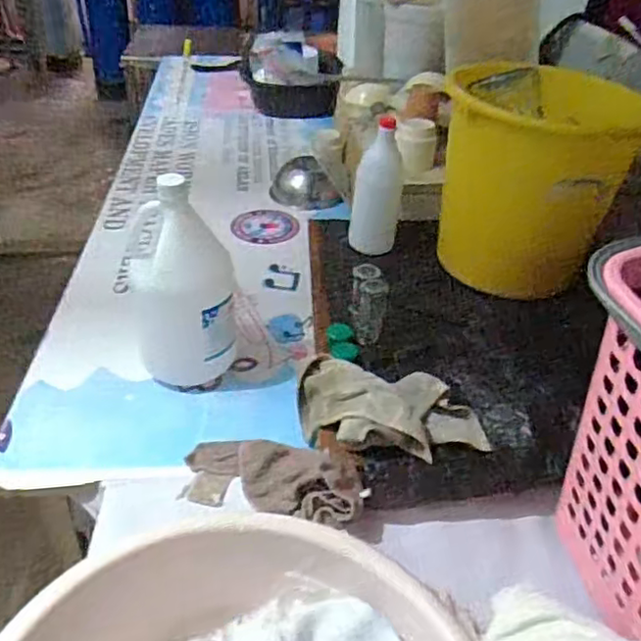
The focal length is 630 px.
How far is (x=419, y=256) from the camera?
4.009 feet

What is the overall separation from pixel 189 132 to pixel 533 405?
140.7 cm

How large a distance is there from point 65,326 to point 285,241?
1.589 ft

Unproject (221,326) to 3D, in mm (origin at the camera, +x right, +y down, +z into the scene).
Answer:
(-149, 10, 960)

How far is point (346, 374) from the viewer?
86.1 cm

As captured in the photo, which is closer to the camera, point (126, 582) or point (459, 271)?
point (126, 582)

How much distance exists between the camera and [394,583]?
0.57 m

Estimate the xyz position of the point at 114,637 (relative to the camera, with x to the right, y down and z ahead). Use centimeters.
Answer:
(-19.6, 30.1, 60.2)

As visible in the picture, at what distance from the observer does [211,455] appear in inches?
33.95

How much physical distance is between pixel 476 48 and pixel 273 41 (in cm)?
61.3

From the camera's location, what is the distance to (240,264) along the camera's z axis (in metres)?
1.30

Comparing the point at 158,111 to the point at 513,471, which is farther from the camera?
the point at 158,111

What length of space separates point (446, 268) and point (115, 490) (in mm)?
681

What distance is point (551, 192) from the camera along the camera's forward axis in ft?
3.15

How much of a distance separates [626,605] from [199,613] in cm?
43.8

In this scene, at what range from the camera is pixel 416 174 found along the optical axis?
127.1cm

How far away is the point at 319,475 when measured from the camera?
2.548 ft

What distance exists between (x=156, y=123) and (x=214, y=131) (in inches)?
7.06

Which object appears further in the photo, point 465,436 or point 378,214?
point 378,214

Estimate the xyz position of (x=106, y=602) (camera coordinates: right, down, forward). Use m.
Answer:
(-0.205, 0.270, 0.606)

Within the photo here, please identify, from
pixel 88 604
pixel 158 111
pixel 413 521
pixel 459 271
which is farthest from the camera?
pixel 158 111

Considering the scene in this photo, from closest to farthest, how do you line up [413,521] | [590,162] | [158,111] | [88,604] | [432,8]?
1. [88,604]
2. [413,521]
3. [590,162]
4. [432,8]
5. [158,111]

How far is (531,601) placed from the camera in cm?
67.5
